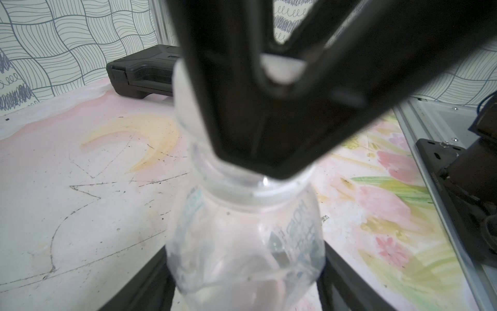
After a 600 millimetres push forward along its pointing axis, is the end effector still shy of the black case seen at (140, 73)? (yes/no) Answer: No.
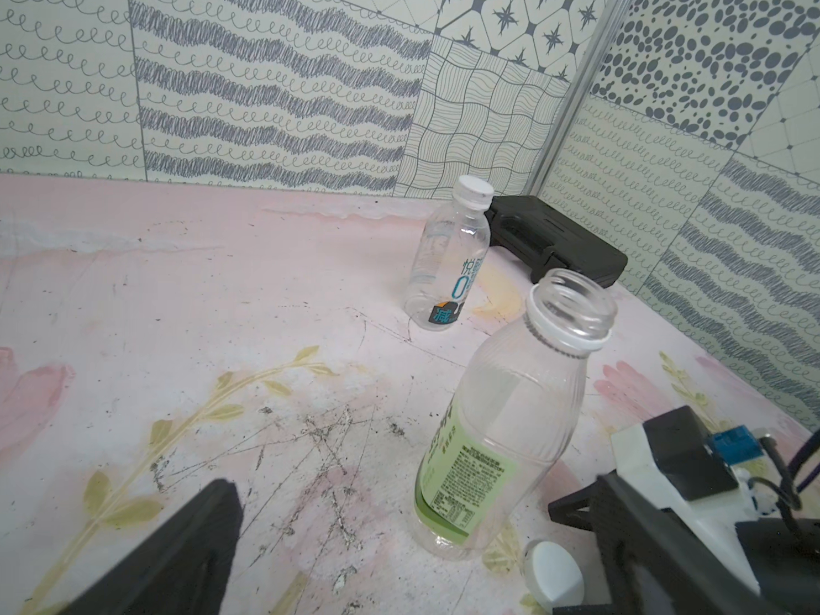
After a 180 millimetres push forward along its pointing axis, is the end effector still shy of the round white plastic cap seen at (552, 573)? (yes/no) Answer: No.
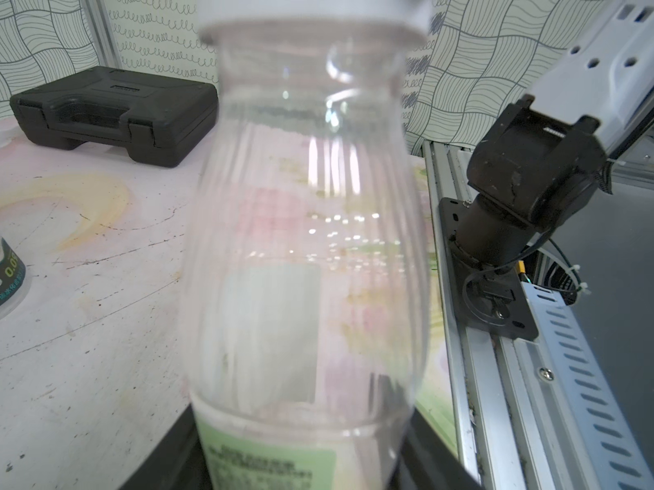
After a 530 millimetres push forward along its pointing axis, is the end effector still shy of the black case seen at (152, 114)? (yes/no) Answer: No.
